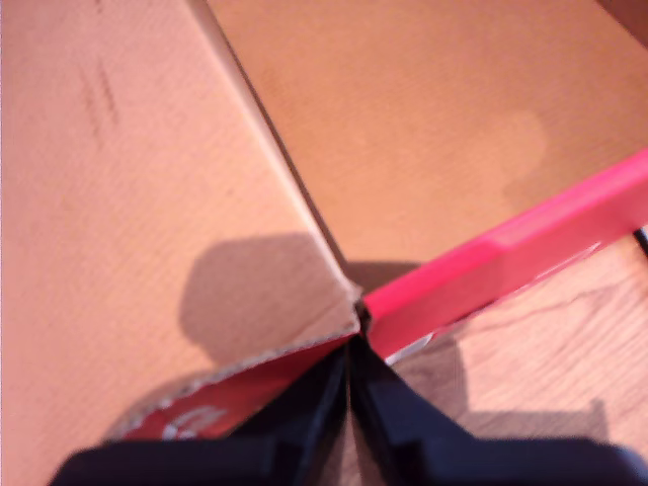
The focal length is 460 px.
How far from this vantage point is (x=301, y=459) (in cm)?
7.1

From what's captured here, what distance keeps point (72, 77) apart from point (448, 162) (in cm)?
16.5

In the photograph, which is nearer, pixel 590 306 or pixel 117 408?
pixel 117 408

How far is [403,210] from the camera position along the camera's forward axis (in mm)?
224

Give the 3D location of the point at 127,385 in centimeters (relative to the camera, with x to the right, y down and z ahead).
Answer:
(-6.1, 3.9, 13.5)

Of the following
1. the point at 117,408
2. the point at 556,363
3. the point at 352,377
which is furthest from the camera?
the point at 556,363

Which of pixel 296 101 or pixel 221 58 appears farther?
pixel 296 101

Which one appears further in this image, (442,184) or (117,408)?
(442,184)

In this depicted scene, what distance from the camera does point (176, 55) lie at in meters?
0.135

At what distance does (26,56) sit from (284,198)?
0.152 metres

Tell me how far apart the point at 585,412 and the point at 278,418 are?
6.61 inches

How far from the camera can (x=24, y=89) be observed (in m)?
0.185

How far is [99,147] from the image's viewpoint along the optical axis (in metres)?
0.152

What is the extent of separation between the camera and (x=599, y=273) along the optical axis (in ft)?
0.719

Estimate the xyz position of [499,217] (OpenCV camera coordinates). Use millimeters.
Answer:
(78, -17, 218)

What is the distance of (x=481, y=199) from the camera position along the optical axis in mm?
221

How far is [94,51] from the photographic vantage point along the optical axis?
0.517ft

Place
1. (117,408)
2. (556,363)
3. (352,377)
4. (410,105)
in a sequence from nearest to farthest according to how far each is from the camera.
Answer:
(352,377) < (117,408) < (556,363) < (410,105)

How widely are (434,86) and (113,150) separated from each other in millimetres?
168

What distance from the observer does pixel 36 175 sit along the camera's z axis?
0.174 metres

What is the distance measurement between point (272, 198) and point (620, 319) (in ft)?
0.595

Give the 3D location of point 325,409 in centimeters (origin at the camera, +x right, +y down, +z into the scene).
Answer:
(-0.2, 3.1, 9.1)

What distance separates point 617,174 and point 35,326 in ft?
0.621
